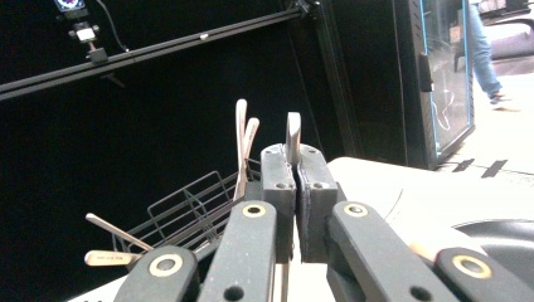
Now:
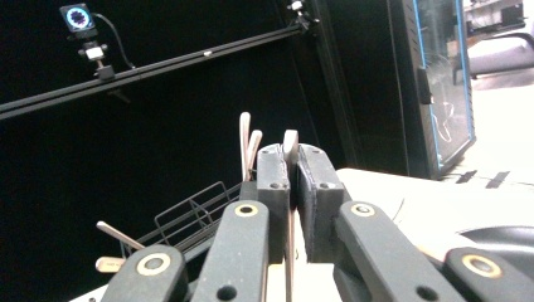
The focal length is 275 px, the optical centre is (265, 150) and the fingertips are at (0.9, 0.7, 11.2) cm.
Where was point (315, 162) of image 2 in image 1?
[310, 162]
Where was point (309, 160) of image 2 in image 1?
[304, 160]
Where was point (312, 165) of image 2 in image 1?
[308, 165]
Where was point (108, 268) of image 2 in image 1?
[99, 262]
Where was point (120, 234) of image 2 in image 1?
[111, 226]
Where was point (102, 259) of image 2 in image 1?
[92, 253]
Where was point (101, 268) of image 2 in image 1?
[90, 262]
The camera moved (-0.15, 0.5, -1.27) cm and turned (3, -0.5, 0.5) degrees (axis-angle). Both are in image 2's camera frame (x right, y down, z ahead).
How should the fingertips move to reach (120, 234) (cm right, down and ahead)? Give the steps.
Same point in image 1: (111, 226)
Lens distortion: small
Without the rotation = (111, 226) rotated by (-3, 0.5, -0.5) degrees = (112, 243)
Disparity in y = 243 − 234 = 9 px, too small to triangulate
Depth by eye ≈ 30.2 cm
Right of the camera ≈ -16.2 cm
Down from the camera ≈ 9.4 cm
From the fingertips = (right, down, depth) − fingertips = (-16.2, 9.4, 30.2) − (0.9, 0.7, 11.2) = (-17.1, 8.7, 19.0) cm
Would the fingertips close on that exact spot? no
